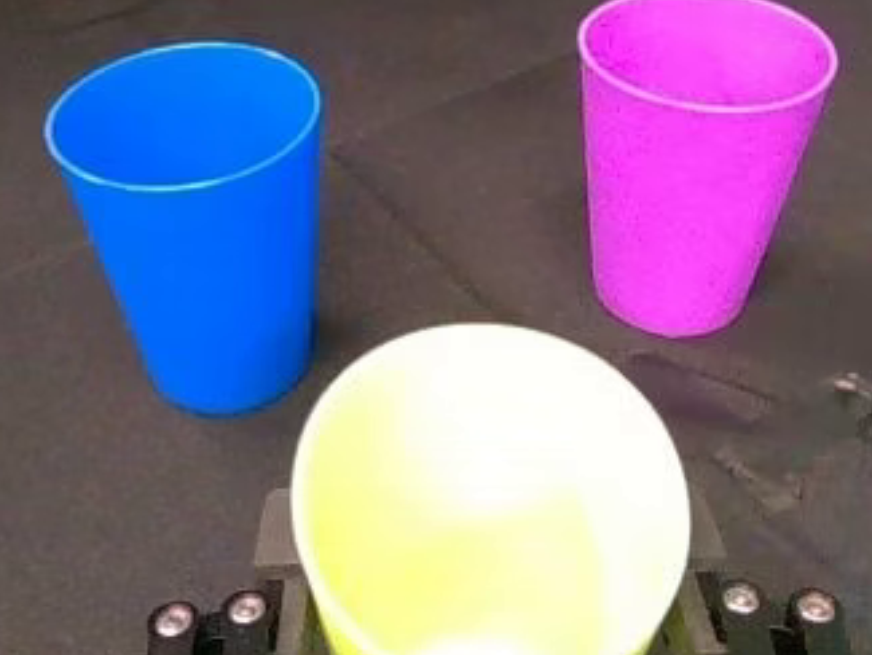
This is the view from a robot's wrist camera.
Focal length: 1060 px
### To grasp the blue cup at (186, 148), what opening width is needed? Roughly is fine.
Around 54 millimetres.

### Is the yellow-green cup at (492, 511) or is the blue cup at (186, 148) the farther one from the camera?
The blue cup.

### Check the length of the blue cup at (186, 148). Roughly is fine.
Around 94 millimetres.

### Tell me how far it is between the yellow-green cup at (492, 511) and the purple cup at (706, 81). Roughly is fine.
Around 164 millimetres.

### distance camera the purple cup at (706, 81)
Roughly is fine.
Around 301 millimetres.

